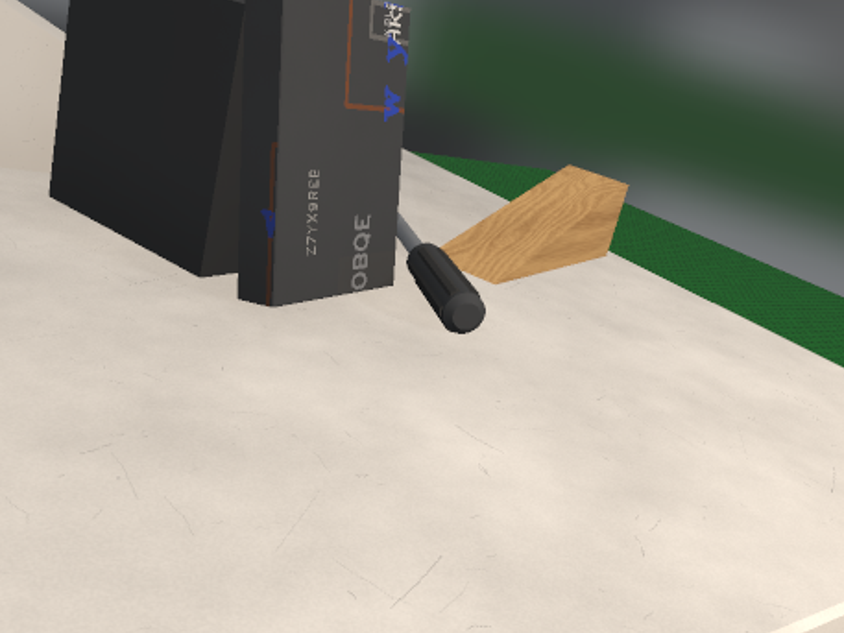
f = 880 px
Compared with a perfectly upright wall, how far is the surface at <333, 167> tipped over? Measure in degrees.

12

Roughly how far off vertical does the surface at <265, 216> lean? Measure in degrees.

0

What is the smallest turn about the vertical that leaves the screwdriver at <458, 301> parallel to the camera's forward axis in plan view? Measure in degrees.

19

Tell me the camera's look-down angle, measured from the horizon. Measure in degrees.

19

